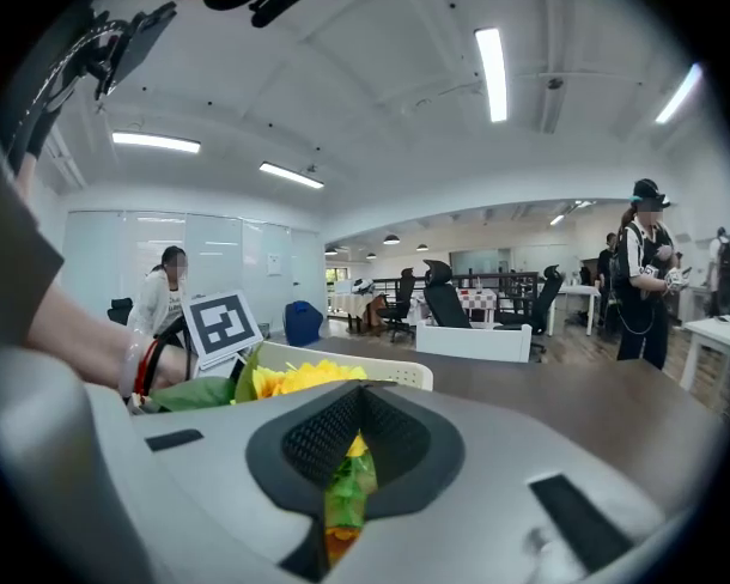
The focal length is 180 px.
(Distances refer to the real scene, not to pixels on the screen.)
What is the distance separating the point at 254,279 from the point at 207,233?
1256 millimetres

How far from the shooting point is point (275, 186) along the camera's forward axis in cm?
353.9

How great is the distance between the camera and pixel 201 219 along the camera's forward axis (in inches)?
96.60

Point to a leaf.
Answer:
(350, 491)

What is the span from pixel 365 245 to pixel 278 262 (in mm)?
2928

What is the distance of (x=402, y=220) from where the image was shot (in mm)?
3506

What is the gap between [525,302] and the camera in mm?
1630

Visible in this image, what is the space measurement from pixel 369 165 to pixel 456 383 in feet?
14.506

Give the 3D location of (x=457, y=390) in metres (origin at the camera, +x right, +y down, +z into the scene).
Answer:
(0.214, 0.228, 0.361)

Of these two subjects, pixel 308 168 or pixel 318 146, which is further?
pixel 318 146

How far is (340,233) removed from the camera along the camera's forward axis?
14.680 feet

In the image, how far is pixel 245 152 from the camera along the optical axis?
2.514m

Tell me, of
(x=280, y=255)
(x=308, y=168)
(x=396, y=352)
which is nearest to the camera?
(x=396, y=352)

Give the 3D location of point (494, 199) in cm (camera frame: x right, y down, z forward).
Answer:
(219.9, -155.8, 246.6)

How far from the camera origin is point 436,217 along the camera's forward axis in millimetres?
3186

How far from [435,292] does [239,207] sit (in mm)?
3921

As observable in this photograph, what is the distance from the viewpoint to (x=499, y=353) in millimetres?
453
